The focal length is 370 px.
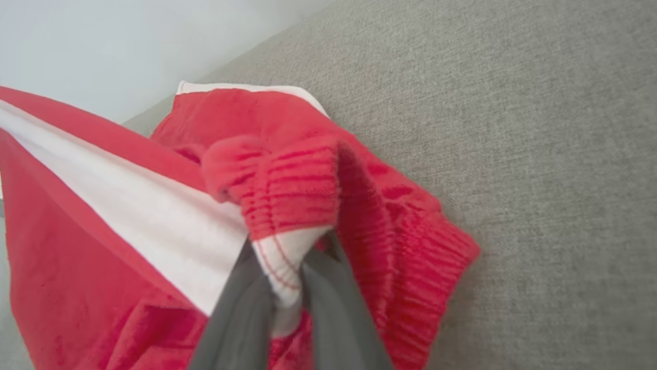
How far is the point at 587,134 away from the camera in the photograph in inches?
4.77

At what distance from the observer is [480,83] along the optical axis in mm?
157

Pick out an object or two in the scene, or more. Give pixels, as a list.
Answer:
- red cloth (72, 288)
- gathered elastic (282, 198)

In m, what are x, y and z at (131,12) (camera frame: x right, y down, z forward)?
(-0.269, -0.235, 0.488)

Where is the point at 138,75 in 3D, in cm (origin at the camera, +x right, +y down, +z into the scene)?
(-30.4, -17.5, 57.4)

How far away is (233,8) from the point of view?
469mm

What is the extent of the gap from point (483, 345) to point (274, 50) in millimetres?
272

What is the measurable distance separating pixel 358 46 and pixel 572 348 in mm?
187

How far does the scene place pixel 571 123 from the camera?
0.126 meters

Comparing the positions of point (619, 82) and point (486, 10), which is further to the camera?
point (486, 10)

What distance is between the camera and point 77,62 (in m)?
0.564

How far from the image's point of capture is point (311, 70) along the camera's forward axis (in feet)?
0.795

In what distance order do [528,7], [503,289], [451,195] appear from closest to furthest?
1. [503,289]
2. [451,195]
3. [528,7]

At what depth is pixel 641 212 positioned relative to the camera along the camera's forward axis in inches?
4.04

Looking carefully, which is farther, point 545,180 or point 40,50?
point 40,50

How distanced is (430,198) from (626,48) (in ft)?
0.273

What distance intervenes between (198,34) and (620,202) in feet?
1.714

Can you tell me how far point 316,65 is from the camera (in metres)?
0.242
